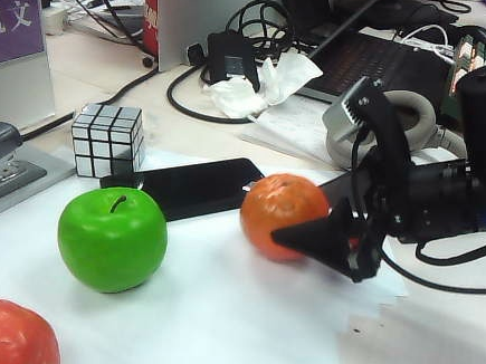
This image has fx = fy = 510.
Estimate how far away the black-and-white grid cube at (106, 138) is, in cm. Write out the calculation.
Real size ≈ 7.5 cm
Edges: (106, 105), (106, 175)
Apparent size = 175 - 105 = 70 px
Distance = focal length × real size / apparent size = 510 × 7.5 / 70 = 54.6 cm
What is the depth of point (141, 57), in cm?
82.2
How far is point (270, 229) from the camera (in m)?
0.419
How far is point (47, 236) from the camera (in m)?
0.451
